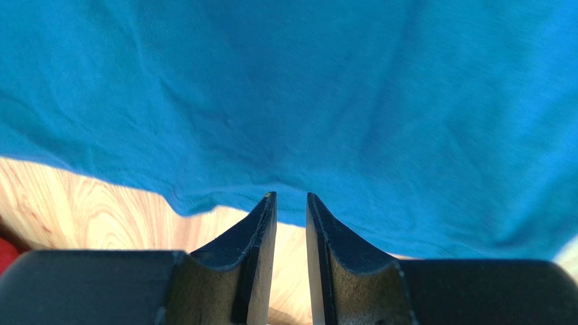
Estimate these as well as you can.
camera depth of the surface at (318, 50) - 12.8 centimetres
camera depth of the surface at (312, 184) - 18.0 centimetres
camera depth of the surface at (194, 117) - 16.2 centimetres
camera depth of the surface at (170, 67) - 14.4 centimetres
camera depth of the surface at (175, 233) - 24.2 centimetres
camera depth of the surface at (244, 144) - 16.9 centimetres
